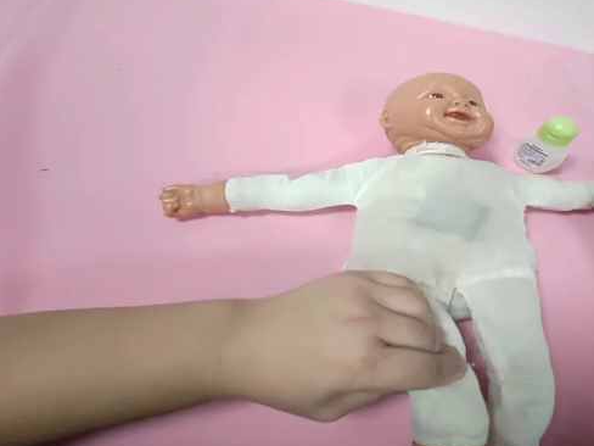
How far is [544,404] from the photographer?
9.61 inches

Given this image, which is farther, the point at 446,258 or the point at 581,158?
the point at 581,158

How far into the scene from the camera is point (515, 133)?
44.5 cm

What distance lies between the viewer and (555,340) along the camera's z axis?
0.31 metres

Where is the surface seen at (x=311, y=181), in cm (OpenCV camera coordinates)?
(1.2, -5.1, 38.0)

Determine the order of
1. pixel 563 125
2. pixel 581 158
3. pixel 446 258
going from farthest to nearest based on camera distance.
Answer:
1. pixel 581 158
2. pixel 563 125
3. pixel 446 258

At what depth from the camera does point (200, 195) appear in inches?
15.53

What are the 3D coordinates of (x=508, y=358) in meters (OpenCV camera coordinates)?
(0.143, 0.126, 0.254)

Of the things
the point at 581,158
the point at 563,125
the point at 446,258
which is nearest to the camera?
the point at 446,258

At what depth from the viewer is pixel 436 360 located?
0.764 feet

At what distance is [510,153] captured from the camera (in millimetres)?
418

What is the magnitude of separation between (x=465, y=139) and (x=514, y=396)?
0.27 metres

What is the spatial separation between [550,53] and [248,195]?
647 mm

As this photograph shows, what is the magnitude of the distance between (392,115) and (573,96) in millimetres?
379

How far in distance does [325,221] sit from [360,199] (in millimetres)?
43

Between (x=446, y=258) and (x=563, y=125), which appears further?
(x=563, y=125)

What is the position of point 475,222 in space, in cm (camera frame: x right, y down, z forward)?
(14.6, 0.3, 30.2)

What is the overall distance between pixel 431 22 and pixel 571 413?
75.5 centimetres

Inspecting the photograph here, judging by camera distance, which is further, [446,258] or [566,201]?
[566,201]

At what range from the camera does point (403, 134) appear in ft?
1.17

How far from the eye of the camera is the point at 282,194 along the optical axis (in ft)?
1.25

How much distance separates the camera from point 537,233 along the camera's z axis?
0.36m

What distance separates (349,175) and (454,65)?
0.36 metres
